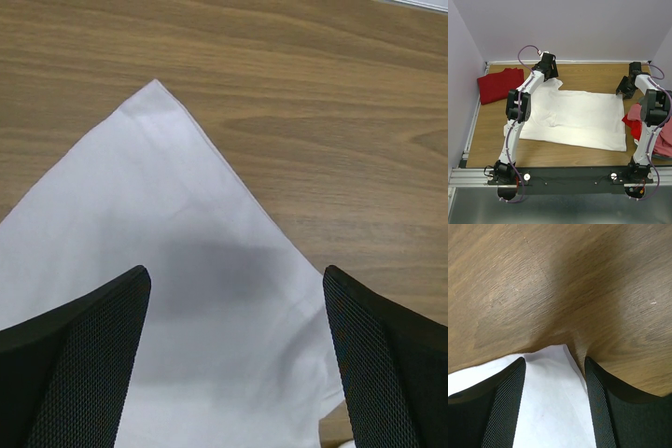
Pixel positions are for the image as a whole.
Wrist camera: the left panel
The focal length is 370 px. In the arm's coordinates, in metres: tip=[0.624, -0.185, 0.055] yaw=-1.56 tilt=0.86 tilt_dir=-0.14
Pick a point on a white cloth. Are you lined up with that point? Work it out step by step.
White cloth: at (135, 205)
Spot straight below the gripper: (226, 266)
Offset right in the picture ≈ -0.042 m
Offset up in the picture ≈ 0.028 m
Picture right, in the arm's axes = (cos(yaw), sin(yaw)) = (cos(-1.56), sin(-1.56)) = (0.011, -1.000)
Picture up, in the arm's axes = (-sin(yaw), cos(yaw)) = (1.000, 0.011)
Move = offset right × picture right + offset up × picture up = -0.042 × (0.011, -1.000) + 0.028 × (1.000, 0.011) = (0.028, 0.042) m
New position = tip + move = (0.624, -0.185) + (0.028, 0.042) = (0.652, -0.143) m
Length of the move = √(0.028² + 0.042²) = 0.050 m
Lined up (within 0.02 m)? 0.050 ≥ 0.02, so no
